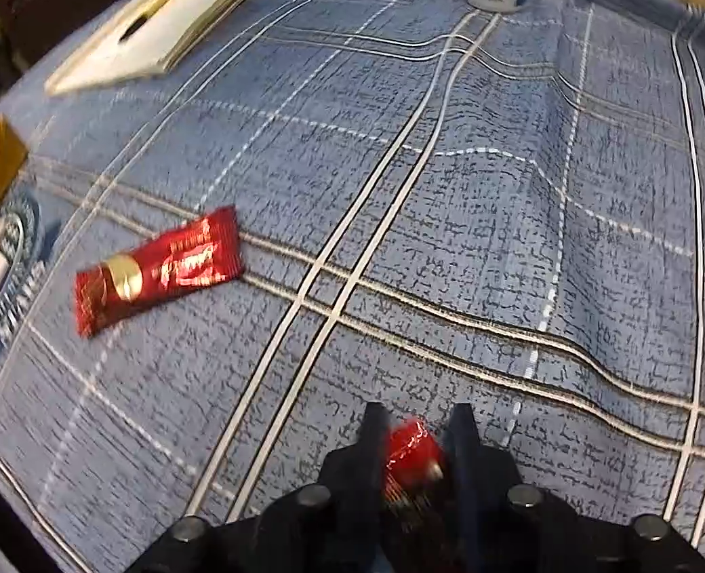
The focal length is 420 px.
Question: I'm trying to figure out if the small red candy at (413, 450) or the point at (419, 300) is closer to the camera. Which? Tell me briefly.
Answer: The small red candy at (413, 450) is closer.

Question: Range to the point at (178, 382)? Tell me briefly.
Answer: It's about 14.3 cm away.

Question: depth from camera for the point at (638, 341)
Tell me briefly.
Answer: It's 12.2 cm away.

Question: Which is nearest the camera out of the point at (532, 95) and the point at (683, 449)? Tell me briefly.
Answer: It's the point at (683, 449).

Question: i need the depth for the point at (306, 456)
Tell me briefly.
Answer: About 12.4 cm.

Question: I'd like to know the distance between the small red candy at (413, 450) and the point at (638, 341). Tell me briefly.
Answer: ~9.0 cm

Question: What's the depth to the point at (495, 352)? Tell me briefly.
Answer: Depth: 12.6 cm.

